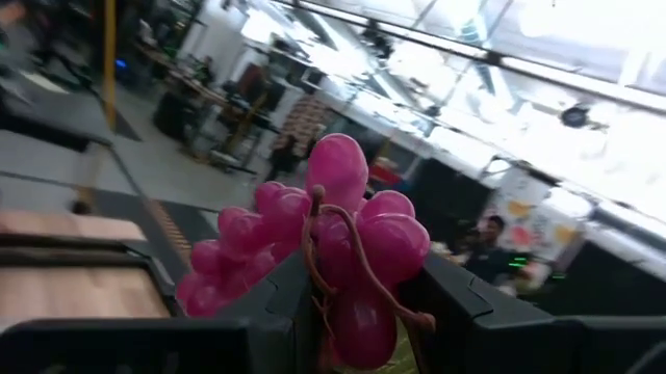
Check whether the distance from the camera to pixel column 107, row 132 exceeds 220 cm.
No
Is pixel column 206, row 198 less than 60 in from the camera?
No
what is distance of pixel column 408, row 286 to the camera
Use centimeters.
Roughly 9.1 cm
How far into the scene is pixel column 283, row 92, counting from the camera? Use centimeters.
Roughly 484.3 cm
